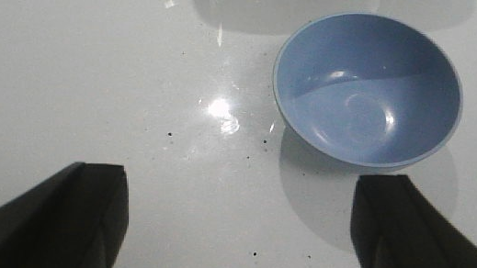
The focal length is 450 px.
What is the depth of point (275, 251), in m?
0.317
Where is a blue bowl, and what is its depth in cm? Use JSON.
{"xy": [368, 89], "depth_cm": 38.2}
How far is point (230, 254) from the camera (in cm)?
31.7
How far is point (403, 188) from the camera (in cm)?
10.2
